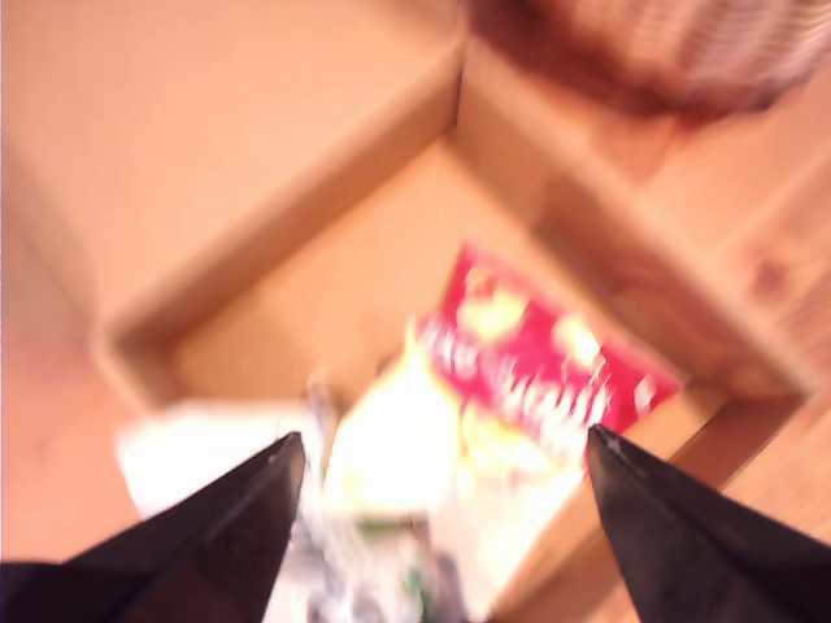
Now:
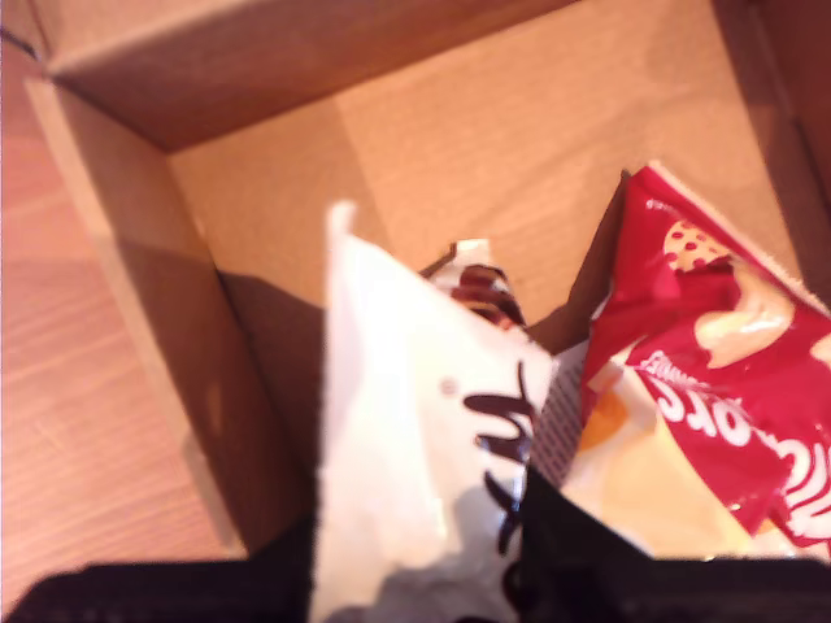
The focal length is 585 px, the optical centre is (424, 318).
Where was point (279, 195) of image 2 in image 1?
[240, 349]
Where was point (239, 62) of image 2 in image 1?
[189, 285]
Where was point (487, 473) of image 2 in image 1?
moved
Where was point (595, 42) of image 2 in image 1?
[400, 197]
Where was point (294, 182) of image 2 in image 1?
[247, 339]
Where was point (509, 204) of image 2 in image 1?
[382, 305]
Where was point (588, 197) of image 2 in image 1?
[429, 284]
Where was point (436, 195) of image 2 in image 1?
[335, 316]
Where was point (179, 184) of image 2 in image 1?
[180, 364]
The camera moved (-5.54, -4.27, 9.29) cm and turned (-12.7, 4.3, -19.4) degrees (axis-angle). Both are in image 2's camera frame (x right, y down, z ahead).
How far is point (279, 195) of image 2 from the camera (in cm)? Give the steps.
In image 1: (240, 349)
Lens distortion: small
Without the rotation = (240, 349) rotated by (12.7, -4.3, 19.4) degrees = (208, 145)
Parallax in x = 208 - 279 = -71 px
Pixels from centre = 208 - 424 = -216 px
Depth = (focal length * move right - pixels from centre * move ahead) / parallax = (585 * (-5.54) - (-216) * 9.29) / (-71) = (-3240.9 - (-2006.64)) / (-71) = -1234.26 / (-71) = 17.4 cm
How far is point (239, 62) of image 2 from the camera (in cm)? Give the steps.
In image 1: (189, 285)
Lens distortion: small
Without the rotation = (189, 285) rotated by (12.7, -4.3, 19.4) degrees = (172, 57)
Parallax in x = 172 - 239 = -67 px
Pixels from centre = 172 - 424 = -252 px
Depth = (focal length * move right - pixels from centre * move ahead) / parallax = (585 * (-5.54) - (-252) * 9.29) / (-67) = (-3240.9 - (-2341.08)) / (-67) = -899.82 / (-67) = 13.4 cm
